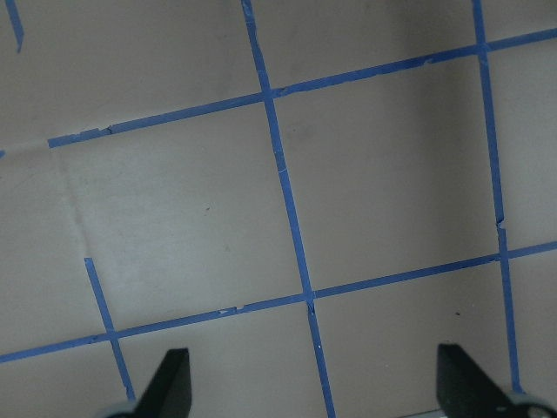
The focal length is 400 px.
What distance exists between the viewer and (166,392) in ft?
0.385

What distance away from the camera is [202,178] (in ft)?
1.503

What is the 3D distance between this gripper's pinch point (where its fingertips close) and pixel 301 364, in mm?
372

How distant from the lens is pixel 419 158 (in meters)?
0.457

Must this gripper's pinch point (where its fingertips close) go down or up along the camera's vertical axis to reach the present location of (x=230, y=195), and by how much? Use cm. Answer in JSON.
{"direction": "up", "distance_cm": 7.3}

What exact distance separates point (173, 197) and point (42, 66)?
0.196m

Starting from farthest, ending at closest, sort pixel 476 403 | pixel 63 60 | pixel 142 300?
1. pixel 142 300
2. pixel 63 60
3. pixel 476 403

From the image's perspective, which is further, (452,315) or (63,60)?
(452,315)

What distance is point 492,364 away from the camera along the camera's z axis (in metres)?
0.510

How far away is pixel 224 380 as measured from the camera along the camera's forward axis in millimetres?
509

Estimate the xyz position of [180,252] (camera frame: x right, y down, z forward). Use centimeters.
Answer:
(-11.7, 5.2, 47.5)

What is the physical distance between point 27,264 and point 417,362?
48.8cm

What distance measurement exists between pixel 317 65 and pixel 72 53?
0.261 meters

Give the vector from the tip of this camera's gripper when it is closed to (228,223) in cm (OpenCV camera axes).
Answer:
(-7.2, -4.1, 30.9)

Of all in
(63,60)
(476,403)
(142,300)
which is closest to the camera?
(476,403)

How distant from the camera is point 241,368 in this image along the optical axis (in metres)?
0.506

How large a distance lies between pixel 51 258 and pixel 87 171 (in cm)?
11.5

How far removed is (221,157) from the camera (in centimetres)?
45.4

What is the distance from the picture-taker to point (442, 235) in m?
0.475

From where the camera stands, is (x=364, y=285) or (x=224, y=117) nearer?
(x=224, y=117)

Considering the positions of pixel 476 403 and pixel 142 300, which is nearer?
pixel 476 403

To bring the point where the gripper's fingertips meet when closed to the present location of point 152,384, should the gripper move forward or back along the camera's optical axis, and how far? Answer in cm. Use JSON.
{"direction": "back", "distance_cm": 4.0}

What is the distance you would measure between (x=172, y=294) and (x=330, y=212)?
0.694ft

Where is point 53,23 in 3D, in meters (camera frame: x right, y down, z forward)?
(-0.239, -0.196, 0.424)

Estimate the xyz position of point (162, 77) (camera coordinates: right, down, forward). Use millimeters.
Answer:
(-127, -142, 436)

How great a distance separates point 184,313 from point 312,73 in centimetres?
31.6

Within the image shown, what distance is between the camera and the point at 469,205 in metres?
0.468
